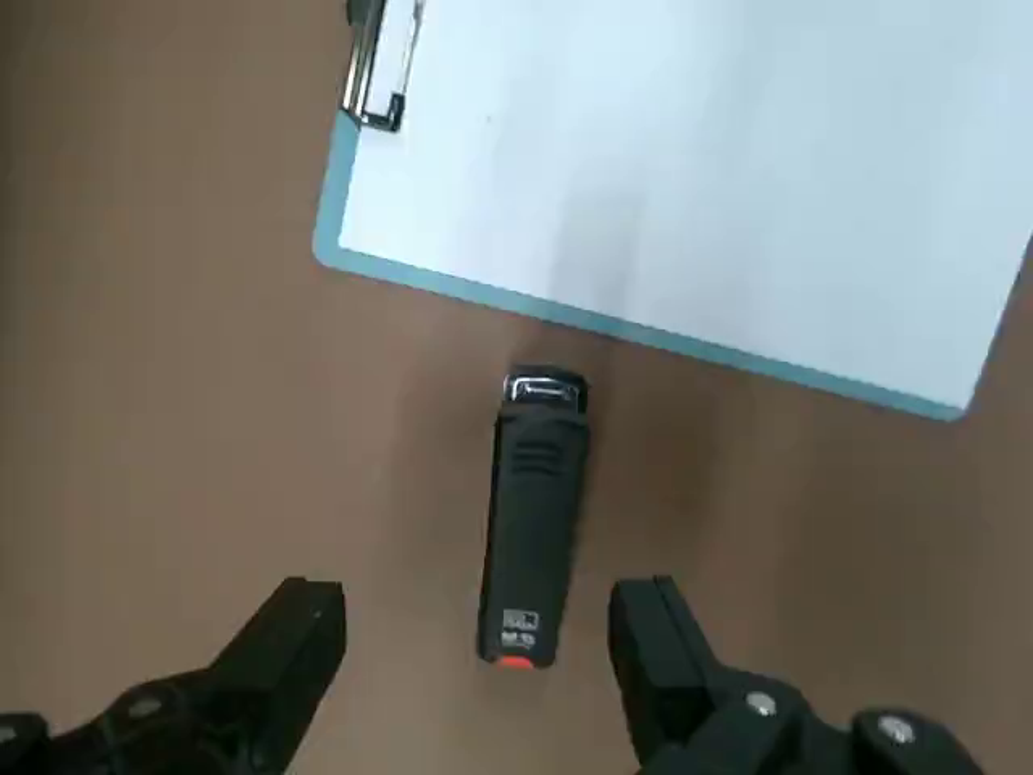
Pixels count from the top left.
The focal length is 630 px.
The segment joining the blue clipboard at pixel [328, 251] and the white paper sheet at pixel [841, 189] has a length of 23.1 cm.
